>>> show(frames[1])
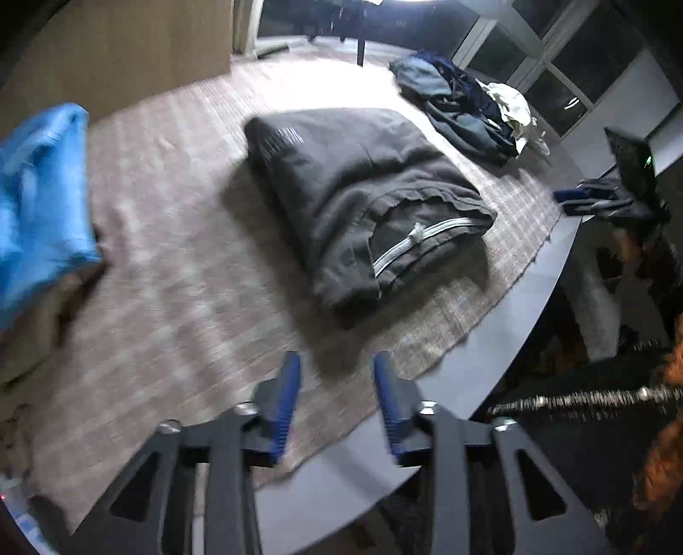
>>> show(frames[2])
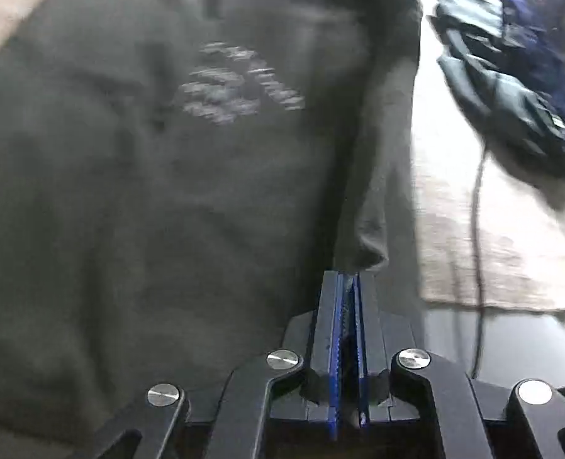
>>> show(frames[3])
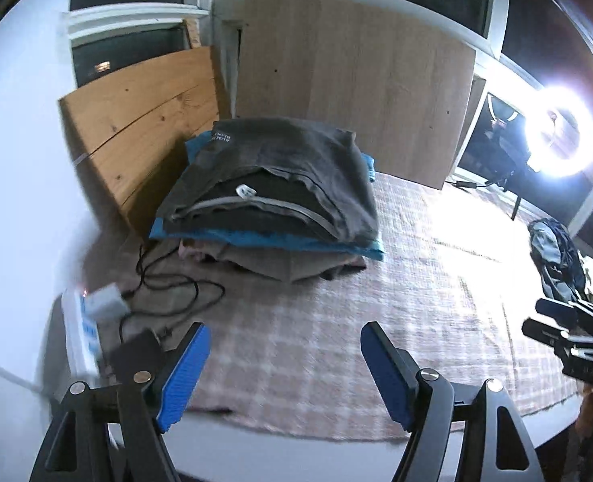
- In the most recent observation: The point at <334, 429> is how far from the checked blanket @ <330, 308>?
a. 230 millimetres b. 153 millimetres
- b
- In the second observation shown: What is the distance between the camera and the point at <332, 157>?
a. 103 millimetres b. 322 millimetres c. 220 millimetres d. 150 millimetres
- c
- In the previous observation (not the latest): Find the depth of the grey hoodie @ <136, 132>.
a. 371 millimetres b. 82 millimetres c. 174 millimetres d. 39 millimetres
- c
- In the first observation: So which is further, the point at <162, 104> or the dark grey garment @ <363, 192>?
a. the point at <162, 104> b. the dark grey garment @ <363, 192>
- a
